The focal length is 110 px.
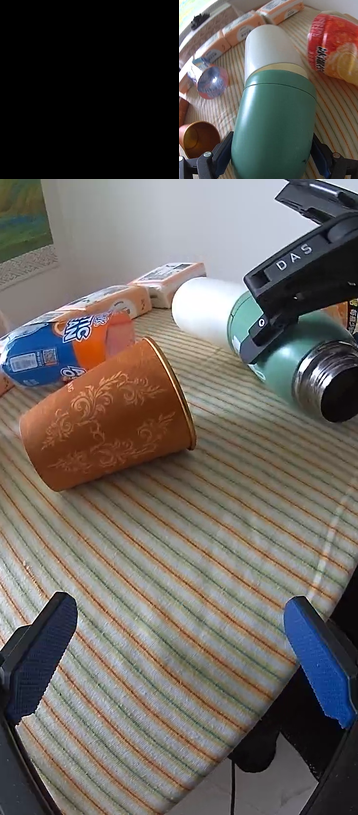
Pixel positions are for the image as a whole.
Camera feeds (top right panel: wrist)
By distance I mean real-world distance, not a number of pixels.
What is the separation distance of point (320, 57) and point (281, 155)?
103 mm

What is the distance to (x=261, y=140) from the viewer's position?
65 mm

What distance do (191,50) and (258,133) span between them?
1.073 metres

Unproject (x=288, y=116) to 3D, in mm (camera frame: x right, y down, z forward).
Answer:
(14, 18, 70)

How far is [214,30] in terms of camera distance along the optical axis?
73.6cm

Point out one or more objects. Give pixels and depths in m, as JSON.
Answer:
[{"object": "orange drink can", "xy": [350, 53], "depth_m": 0.078}]

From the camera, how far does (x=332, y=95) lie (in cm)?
13.1

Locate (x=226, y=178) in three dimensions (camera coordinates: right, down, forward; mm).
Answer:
(-76, 151, 126)

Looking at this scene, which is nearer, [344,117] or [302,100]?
[302,100]

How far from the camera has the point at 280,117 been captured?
7.0 cm

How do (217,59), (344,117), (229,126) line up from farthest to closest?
(217,59) > (229,126) > (344,117)

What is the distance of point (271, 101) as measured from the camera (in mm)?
74

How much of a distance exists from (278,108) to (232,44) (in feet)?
0.857

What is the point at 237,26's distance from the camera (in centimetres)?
23.8

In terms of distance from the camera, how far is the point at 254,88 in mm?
84

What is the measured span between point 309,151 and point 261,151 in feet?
0.147

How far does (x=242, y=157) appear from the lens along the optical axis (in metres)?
0.065

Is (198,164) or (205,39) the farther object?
(205,39)
